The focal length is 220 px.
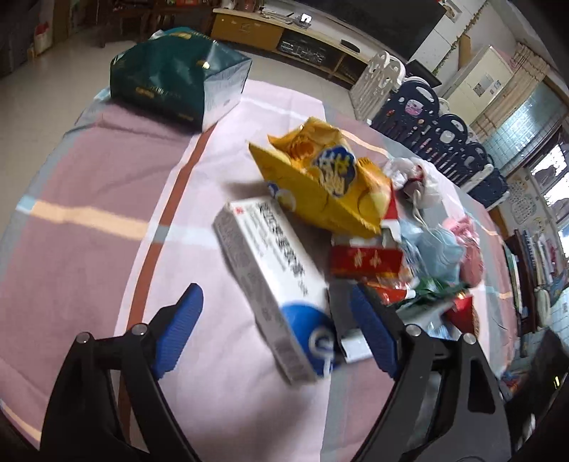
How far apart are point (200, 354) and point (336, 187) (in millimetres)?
142

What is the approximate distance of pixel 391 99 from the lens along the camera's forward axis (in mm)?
1040

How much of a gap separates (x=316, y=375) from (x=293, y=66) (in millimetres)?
2184

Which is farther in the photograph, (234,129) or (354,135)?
(354,135)

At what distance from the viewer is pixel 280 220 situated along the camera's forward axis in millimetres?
158

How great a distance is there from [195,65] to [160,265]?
17.8cm

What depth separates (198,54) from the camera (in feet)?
0.49

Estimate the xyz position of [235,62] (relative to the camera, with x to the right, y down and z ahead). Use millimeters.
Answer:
(-41, -171, 174)

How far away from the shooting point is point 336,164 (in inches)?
5.75

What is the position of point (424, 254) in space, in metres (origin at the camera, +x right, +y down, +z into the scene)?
(0.177, 0.031, 0.215)

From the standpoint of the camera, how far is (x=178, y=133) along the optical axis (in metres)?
0.19

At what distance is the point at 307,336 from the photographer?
0.12m

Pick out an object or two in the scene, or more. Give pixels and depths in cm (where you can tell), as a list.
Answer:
- white medicine box (270, 284): 12.9 cm
- yellow snack bag (320, 181)

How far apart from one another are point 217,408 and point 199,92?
248 mm

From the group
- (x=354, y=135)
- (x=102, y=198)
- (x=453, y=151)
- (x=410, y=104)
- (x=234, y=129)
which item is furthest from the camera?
(x=453, y=151)

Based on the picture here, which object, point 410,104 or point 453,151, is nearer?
point 410,104

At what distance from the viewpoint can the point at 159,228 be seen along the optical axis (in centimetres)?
14.5

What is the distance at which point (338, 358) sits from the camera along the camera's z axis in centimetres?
14.4
